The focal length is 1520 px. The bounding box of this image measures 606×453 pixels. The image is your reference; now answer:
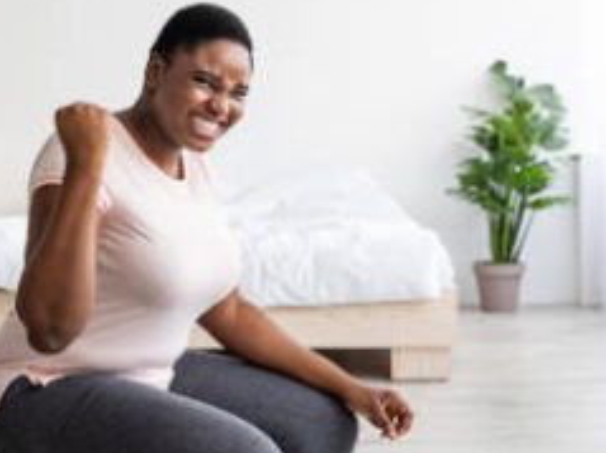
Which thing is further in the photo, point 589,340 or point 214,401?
point 589,340

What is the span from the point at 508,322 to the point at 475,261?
564 millimetres

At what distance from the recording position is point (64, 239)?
1.87 metres

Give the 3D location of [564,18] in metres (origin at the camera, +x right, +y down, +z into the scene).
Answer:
(1.13, -0.90, 6.78)

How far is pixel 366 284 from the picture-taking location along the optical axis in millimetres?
4648

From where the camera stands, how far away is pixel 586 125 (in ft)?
22.2

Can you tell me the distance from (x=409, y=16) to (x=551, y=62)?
0.65 meters

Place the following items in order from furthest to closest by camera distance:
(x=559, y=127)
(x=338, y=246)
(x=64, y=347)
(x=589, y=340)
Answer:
(x=559, y=127), (x=589, y=340), (x=338, y=246), (x=64, y=347)

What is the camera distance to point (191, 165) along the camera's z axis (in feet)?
7.33

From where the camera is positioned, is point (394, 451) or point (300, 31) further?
point (300, 31)

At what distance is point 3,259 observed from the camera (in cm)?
455

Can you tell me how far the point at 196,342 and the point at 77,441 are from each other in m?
2.73

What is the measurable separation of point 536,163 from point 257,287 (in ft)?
7.44

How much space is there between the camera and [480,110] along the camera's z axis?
22.1ft

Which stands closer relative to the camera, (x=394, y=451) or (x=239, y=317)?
(x=239, y=317)

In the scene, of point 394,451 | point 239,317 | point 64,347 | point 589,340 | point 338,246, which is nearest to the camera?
point 64,347

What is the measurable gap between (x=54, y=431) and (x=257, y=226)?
3199 mm

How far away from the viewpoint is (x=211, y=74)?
205 centimetres

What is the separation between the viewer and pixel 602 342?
5.52m

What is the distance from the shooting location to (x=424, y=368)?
15.4ft

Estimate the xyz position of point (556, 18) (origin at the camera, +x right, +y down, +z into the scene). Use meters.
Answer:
(1.09, -0.90, 6.77)

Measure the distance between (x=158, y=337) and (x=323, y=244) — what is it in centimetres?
263

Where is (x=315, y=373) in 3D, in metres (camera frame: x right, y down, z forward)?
(0.02, 0.22, 2.26)
